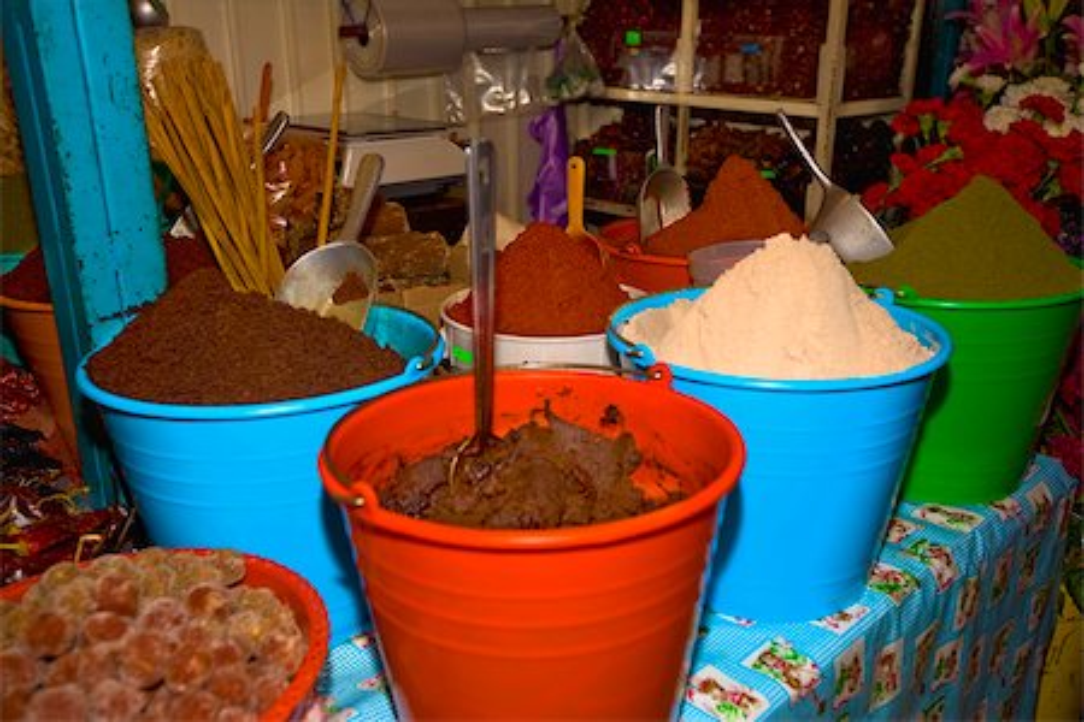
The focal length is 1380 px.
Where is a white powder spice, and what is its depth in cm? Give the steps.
Position in the image: (781, 321)
Edge pixels: (632, 318), (933, 352)
Span in the image = √((933 − 632)² + (352 − 318)²) = 303 px
Physical span ≈ 26.8 cm
Depth = focal length × physical span / span in the image = 1380 × 26.8 / 303 = 122.1 cm
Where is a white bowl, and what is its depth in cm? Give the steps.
Position in the image: (521, 345)
Edge pixels: (442, 330), (615, 357)
Span in the image = √((615 − 442)² + (357 − 330)²) = 175 px
Physical span ≈ 17.6 cm
Depth = focal length × physical span / span in the image = 1380 × 17.6 / 175 = 138.8 cm
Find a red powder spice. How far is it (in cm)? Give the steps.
Position in the image: (550, 287)
Edge pixels: (449, 309), (617, 282)
Span in the image = √((617 − 449)² + (309 − 282)²) = 170 px
Physical span ≈ 17.6 cm
Depth = focal length × physical span / span in the image = 1380 × 17.6 / 170 = 142.9 cm
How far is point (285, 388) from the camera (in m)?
1.123
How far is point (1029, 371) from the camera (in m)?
1.423
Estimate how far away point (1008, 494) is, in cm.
153.2
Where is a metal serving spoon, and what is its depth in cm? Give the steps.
Position in the image: (480, 297)
Edge pixels: (454, 484), (482, 138)
Span in the image = √((482 − 454)² + (484 − 138)²) = 347 px
Physical span ≈ 26.0 cm
Depth = focal length × physical span / span in the image = 1380 × 26.0 / 347 = 103.4 cm
